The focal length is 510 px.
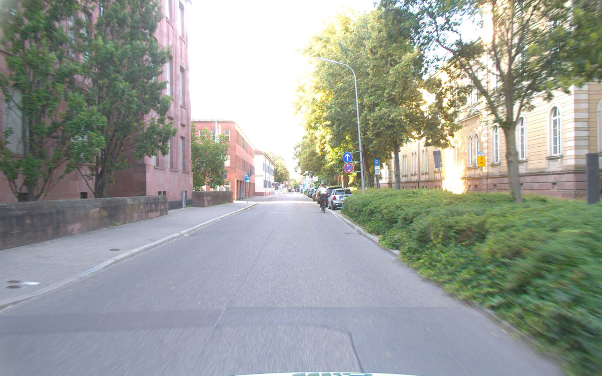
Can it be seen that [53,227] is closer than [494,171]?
Yes

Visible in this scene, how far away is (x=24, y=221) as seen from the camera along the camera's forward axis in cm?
1250

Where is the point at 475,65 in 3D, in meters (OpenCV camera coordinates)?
(5.14, -3.47, 15.37)

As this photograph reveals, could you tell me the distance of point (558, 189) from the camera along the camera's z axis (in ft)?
116

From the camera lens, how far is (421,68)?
1546cm

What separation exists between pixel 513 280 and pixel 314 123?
147ft

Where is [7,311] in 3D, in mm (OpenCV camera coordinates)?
(-4087, 1652, 6942)

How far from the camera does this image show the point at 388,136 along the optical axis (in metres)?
32.7

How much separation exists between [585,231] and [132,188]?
77.9ft

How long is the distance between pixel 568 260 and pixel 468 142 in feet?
172

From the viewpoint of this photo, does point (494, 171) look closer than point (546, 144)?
No

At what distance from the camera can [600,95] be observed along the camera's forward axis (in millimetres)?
33491

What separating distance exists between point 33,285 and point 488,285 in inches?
285

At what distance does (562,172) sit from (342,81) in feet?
54.9

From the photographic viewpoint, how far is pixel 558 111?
118 feet

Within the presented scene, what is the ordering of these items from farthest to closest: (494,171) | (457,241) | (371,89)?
(494,171) → (371,89) → (457,241)

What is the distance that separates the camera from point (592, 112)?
3344cm

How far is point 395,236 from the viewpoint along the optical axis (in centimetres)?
1303

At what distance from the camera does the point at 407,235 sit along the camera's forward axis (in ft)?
41.0

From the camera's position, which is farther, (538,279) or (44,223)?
(44,223)

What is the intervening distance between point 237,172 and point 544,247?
59.0 metres

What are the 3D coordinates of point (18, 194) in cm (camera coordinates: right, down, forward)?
(-873, 28, 1538)

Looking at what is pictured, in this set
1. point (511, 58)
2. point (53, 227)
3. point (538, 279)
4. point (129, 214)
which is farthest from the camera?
point (129, 214)
